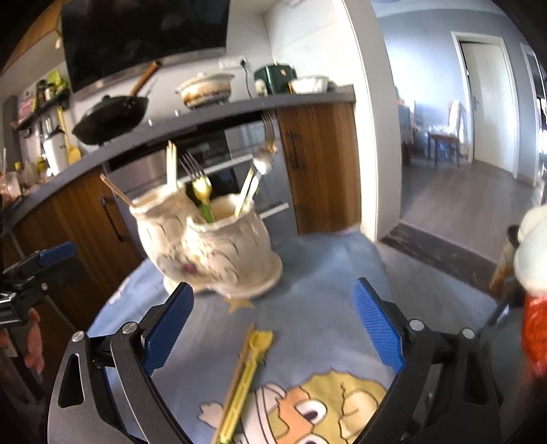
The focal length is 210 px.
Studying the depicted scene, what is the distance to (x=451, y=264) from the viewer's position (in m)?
0.777

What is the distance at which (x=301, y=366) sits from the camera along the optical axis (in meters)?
0.170

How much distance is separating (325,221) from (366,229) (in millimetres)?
320

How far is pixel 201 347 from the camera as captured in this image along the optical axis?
206 millimetres

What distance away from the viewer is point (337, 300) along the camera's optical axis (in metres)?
0.233

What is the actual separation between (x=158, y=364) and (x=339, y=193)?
1008mm

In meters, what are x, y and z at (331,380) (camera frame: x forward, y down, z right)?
(0.149, 0.142, 0.053)

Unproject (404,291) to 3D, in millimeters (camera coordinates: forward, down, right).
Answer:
(760, 289, 570)

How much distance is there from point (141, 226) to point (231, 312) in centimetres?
15.8

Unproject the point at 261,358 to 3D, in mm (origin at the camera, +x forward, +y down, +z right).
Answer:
(187, 137, -13)

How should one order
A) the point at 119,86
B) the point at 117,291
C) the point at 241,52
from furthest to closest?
the point at 241,52 → the point at 119,86 → the point at 117,291

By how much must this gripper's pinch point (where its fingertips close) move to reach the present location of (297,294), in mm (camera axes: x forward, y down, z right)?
(127, 51, 28)

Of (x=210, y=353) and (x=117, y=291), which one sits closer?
(x=210, y=353)

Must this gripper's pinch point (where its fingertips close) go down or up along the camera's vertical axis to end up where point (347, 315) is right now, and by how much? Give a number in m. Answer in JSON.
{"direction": "down", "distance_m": 0.063}

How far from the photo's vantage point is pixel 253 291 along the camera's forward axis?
0.815 ft

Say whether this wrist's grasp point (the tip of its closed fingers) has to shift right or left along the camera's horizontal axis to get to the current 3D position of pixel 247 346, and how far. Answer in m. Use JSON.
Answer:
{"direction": "left", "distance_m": 0.030}

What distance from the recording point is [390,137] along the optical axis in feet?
2.951

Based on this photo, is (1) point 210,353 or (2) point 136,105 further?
(2) point 136,105

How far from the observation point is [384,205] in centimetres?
104.3

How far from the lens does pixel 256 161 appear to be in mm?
218

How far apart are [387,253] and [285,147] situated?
0.759 metres

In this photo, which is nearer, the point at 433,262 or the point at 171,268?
the point at 171,268

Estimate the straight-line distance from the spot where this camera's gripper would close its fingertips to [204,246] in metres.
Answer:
0.119

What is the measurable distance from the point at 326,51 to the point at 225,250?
1115 millimetres

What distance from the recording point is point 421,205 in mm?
1340

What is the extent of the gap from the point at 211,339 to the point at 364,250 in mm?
245

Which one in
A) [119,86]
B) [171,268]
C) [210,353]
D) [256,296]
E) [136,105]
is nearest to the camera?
[210,353]
